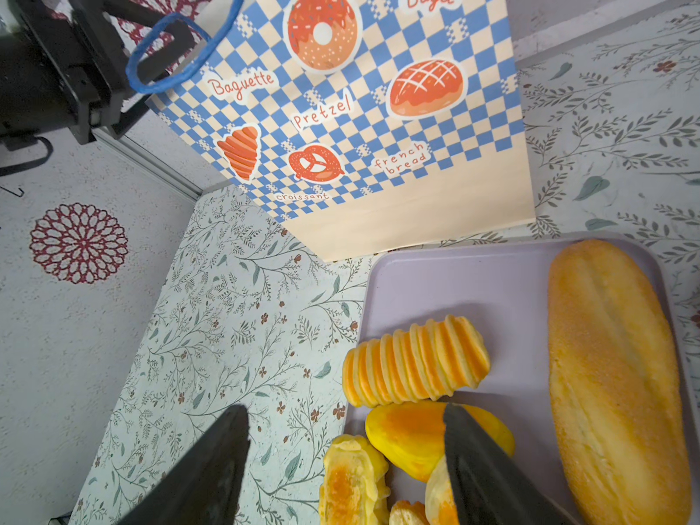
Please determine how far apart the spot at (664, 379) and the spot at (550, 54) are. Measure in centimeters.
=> About 39.2 centimeters.
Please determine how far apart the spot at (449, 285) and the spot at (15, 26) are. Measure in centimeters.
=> About 39.3 centimeters.
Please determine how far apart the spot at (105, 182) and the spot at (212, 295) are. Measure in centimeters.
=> About 41.2 centimeters.
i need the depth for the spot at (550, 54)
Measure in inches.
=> About 15.3 inches.
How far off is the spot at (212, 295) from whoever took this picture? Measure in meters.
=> About 0.583 meters.
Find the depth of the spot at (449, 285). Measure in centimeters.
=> About 33.0 centimeters.
